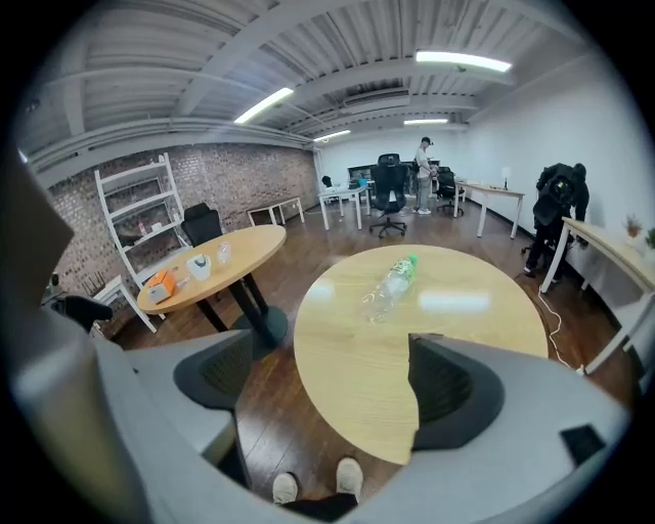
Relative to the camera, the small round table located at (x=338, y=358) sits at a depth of 23.7 centimetres.
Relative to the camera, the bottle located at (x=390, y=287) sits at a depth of 31.9 centimetres.
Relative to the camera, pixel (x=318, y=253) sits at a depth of 227.0 centimetres.
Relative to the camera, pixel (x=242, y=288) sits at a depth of 78.2 centimetres.
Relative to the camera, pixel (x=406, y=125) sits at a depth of 376.5 centimetres.
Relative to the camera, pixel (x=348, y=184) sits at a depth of 285.5 centimetres.
